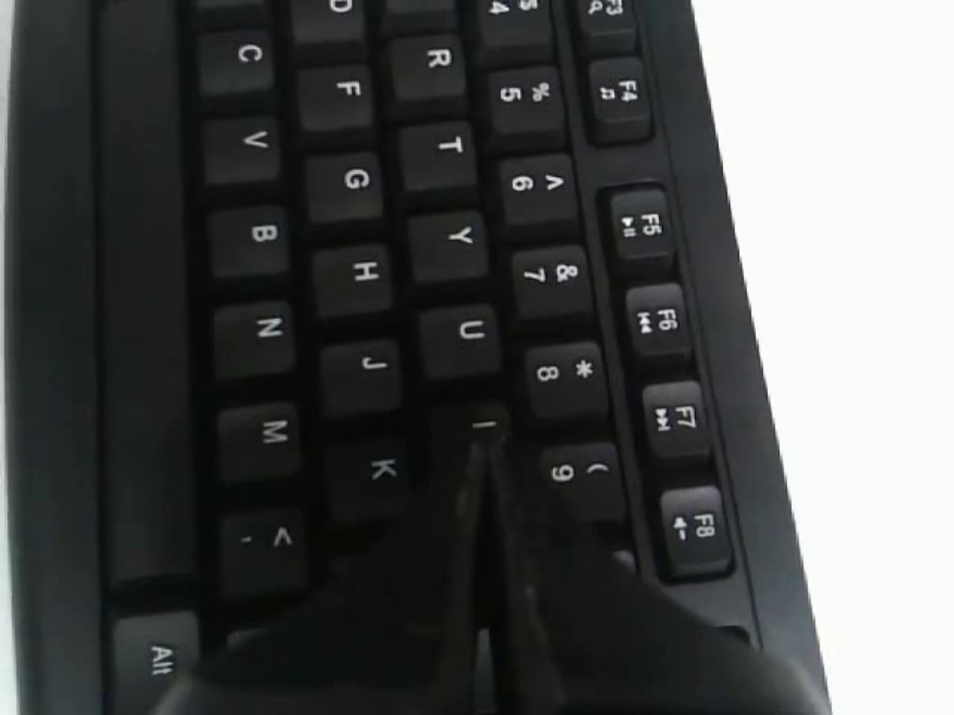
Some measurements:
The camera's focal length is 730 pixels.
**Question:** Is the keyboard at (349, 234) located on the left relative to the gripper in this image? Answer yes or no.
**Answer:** Yes.

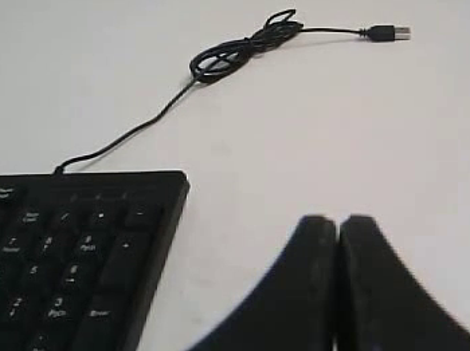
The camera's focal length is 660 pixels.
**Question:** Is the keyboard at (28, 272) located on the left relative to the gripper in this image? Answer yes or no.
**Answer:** Yes.

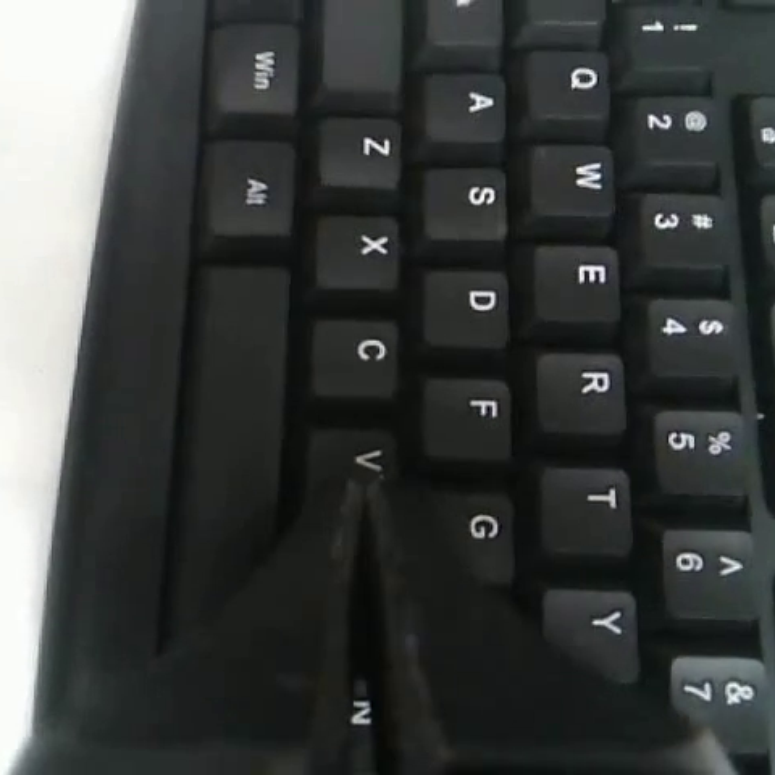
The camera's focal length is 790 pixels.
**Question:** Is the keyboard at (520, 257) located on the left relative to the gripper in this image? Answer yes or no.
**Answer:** No.

